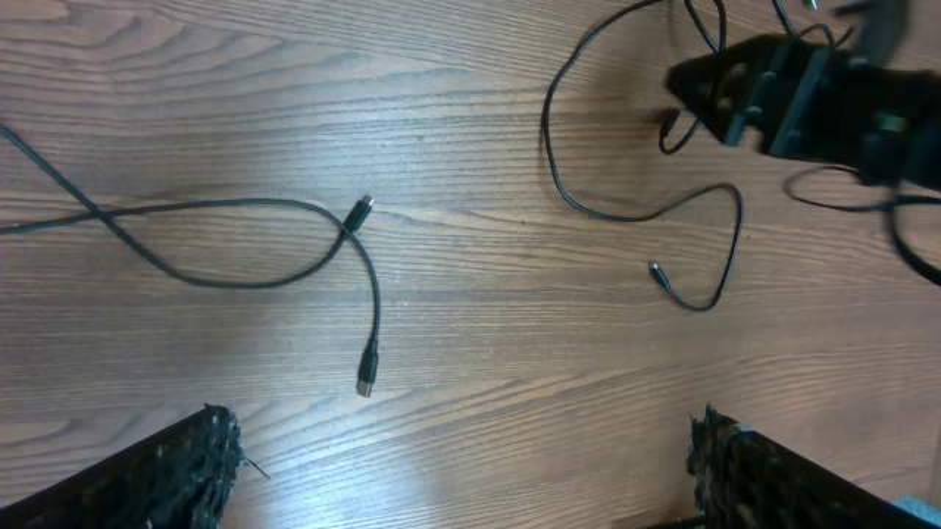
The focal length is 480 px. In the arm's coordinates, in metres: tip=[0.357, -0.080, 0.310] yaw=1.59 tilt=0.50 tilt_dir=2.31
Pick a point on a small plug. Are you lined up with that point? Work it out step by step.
Small plug: pixel (371, 353)
Where the gripper would land: (322, 256)
Gap right in the picture ≈ 0.038 m
Gap up in the picture ≈ -0.086 m
Picture right, in the arm's axes = (cos(yaw), sin(yaw)) = (cos(1.59), sin(1.59)) = (-0.019, 1.000)
Picture up, in the arm's axes = (-sin(yaw), cos(yaw)) = (-1.000, -0.019)
Move = gap right · picture right + gap up · picture up = 0.038 · (-0.019, 1.000) + (-0.086) · (-1.000, -0.019) = (0.085, 0.040) m
New position = tip + move = (0.357, -0.080) + (0.085, 0.040) = (0.442, -0.040) m
Distance to move = √(0.085² + 0.040²) = 0.094 m
Lined up (within 0.02 m)? 0.094 ≥ 0.02, so no
